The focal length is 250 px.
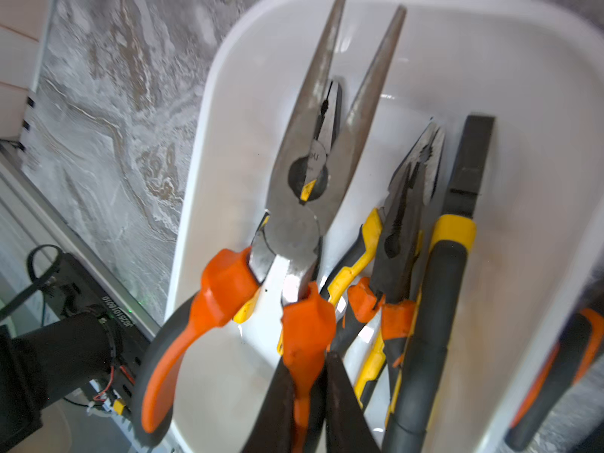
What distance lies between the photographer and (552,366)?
115 millimetres

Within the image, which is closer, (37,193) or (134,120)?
(134,120)

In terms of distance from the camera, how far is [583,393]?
0.129 metres

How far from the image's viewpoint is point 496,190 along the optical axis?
0.132 meters

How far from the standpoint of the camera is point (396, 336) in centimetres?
12.8

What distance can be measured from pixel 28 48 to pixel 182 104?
228 mm

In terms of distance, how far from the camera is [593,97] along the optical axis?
0.090 m

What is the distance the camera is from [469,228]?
11.3cm

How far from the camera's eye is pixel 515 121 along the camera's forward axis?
0.409 ft

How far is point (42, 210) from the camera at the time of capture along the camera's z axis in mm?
304

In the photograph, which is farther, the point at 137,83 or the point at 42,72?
the point at 42,72

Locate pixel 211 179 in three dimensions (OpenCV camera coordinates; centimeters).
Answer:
(-4.9, -2.4, 13.9)

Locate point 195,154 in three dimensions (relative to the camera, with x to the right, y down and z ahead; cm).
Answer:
(-5.3, -3.3, 12.8)

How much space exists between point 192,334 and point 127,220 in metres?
0.218

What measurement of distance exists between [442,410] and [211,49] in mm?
258

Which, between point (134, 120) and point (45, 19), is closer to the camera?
point (134, 120)

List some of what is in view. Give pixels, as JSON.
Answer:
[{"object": "long-nosed pliers", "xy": [308, 188]}]

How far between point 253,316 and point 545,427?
0.630 ft
